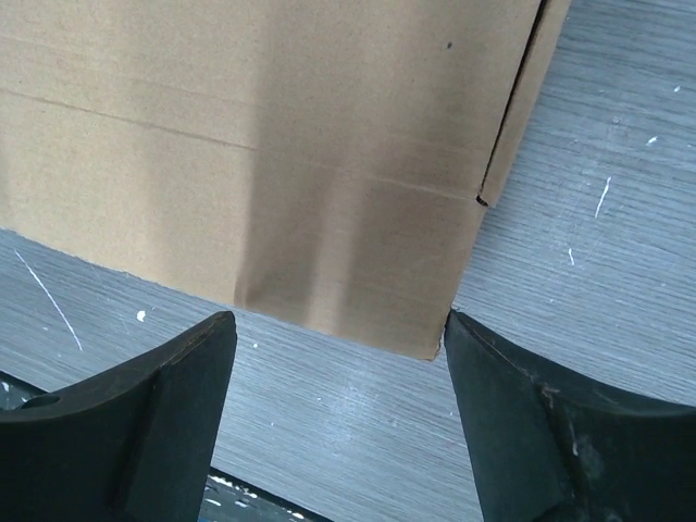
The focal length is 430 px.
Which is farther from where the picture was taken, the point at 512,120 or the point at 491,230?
the point at 491,230

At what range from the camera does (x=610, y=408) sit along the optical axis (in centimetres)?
6.2

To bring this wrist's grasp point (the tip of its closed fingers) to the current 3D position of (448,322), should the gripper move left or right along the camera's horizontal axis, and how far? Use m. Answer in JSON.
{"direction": "right", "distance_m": 0.037}

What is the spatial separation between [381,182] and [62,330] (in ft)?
0.92

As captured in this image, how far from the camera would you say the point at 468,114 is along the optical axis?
0.367 feet

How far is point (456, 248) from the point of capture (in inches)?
5.02

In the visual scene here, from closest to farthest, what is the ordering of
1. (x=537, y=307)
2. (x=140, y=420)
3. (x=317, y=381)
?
(x=140, y=420) < (x=537, y=307) < (x=317, y=381)

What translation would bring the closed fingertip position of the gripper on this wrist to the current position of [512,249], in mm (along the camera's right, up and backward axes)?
(76, 25, -35)

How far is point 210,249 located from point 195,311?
11.8cm

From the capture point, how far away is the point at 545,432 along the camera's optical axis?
75 mm

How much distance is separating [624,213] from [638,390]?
0.285 feet

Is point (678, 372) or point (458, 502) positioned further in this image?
point (458, 502)

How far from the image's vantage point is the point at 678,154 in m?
0.15

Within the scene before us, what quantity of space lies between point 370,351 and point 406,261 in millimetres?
108

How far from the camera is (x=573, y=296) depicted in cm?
18.5

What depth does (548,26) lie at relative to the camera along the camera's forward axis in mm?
102

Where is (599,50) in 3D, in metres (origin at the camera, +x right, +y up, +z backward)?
(0.089, 0.075, -0.147)

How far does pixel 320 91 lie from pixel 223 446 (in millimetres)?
264

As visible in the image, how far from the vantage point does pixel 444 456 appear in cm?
24.5

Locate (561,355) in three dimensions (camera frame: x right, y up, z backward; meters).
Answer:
(0.103, -0.042, -0.198)

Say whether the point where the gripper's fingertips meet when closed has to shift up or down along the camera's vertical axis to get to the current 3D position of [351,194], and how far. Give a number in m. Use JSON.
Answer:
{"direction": "up", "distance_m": 0.039}

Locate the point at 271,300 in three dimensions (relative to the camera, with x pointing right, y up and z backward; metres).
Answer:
(-0.025, -0.012, -0.150)

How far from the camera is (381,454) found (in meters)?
0.26

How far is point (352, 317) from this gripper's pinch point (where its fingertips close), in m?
0.008

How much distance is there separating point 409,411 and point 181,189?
6.73 inches

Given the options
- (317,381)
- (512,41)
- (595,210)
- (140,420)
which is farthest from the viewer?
(317,381)

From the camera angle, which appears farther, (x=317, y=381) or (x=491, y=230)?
(x=317, y=381)
